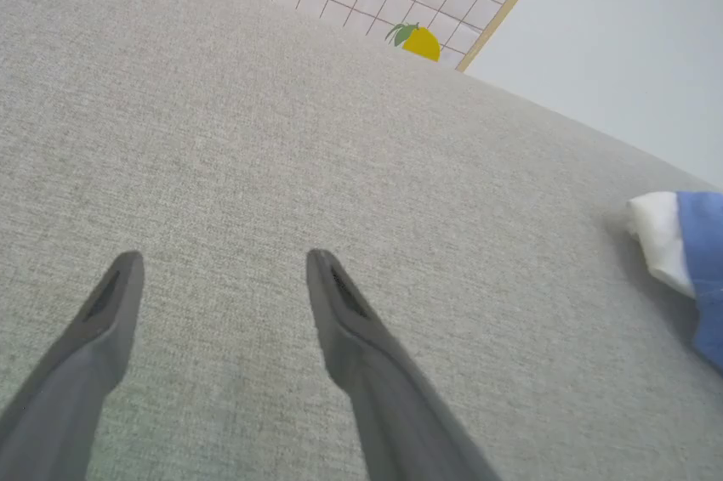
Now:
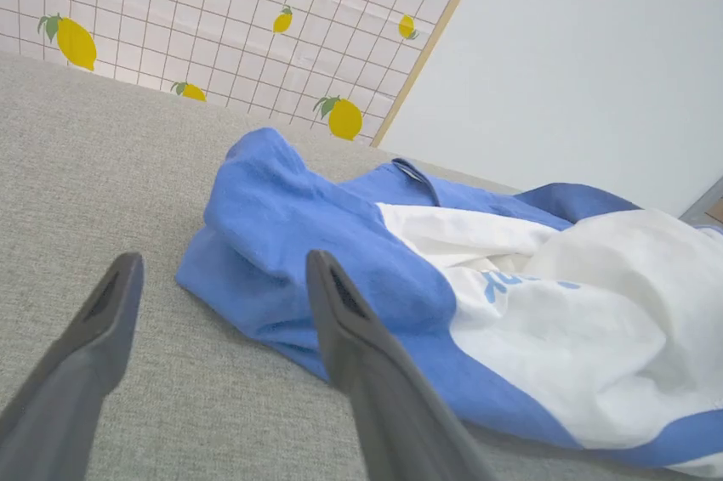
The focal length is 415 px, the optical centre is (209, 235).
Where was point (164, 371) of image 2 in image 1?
[246, 298]
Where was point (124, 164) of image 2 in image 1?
[196, 54]
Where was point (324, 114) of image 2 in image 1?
[398, 42]
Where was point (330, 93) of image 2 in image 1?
[408, 19]
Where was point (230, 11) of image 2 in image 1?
out of view
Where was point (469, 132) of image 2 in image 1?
[556, 82]
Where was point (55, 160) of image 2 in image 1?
[116, 40]
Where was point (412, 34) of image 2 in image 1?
out of view
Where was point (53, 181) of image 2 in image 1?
[113, 63]
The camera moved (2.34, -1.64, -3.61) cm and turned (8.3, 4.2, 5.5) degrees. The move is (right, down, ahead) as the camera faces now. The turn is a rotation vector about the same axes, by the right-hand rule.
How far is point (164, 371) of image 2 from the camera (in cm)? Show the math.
Match in image 1: (246, 298)
Lens distortion: small
Without the rotation = (246, 298) rotated by (-8.3, -4.2, -5.5) degrees = (225, 358)
Parallax in x = 225 - 164 = 61 px
Pixels from centre = 225 - 209 = 16 px
Depth = (focal length * move right - pixels from centre * move ahead) / parallax = (415 * 2.34 - 16 * (-3.61)) / 61 = (971.1 - (-57.76)) / 61 = 1028.86 / 61 = 16.9 cm
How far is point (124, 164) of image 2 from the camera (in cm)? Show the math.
Match in image 1: (196, 54)
Lens distortion: small
Without the rotation = (196, 54) rotated by (-8.3, -4.2, -5.5) degrees = (153, 124)
Parallax in y = 124 - 164 = -40 px
Pixels from centre = 124 - 235 = -111 px
Depth = (focal length * move down - pixels from centre * move ahead) / parallax = (415 * (-1.64) - (-111) * (-3.61)) / (-40) = (-680.6 - 400.71) / (-40) = -1081.31 / (-40) = 27.0 cm
